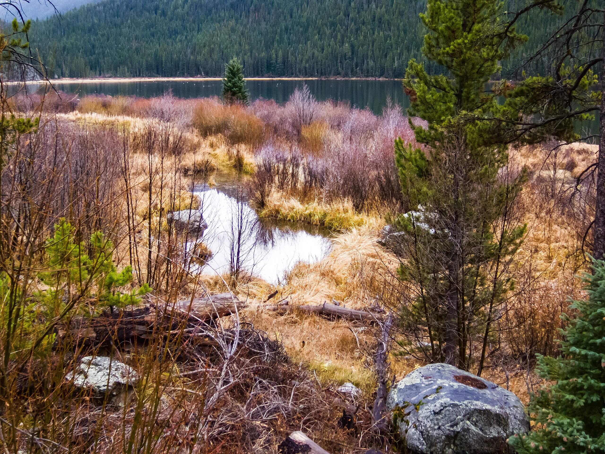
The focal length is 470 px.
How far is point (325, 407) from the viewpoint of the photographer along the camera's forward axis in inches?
142

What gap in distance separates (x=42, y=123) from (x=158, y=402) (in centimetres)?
749

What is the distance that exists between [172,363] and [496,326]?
14.8ft

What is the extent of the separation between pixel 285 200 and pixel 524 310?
8.65 meters

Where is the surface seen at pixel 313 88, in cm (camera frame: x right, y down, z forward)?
(149, -1958, 6581)

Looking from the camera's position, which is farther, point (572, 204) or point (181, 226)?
point (181, 226)

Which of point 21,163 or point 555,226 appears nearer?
point 21,163

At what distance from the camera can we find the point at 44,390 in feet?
7.00

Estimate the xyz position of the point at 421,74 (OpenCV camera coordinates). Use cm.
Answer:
(138, -177, 541)

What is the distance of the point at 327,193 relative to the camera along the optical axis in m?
12.9

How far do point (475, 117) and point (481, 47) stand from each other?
900 millimetres

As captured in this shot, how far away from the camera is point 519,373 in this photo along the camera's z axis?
456 centimetres

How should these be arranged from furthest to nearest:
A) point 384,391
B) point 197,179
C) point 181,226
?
point 197,179 → point 181,226 → point 384,391

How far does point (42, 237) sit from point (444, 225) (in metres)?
3.26

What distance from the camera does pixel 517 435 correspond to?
7.55ft

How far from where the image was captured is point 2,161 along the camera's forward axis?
1.76 m

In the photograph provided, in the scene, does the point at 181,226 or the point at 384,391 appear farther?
the point at 181,226

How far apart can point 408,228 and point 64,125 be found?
30.9ft

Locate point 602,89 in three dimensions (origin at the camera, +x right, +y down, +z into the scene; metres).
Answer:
(2.77, -1.27, 4.29)

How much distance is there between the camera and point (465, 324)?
439 centimetres

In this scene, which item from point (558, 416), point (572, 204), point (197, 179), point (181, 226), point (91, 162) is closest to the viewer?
point (558, 416)

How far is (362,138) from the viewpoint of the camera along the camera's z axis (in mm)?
16516

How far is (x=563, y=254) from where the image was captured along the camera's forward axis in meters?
8.54
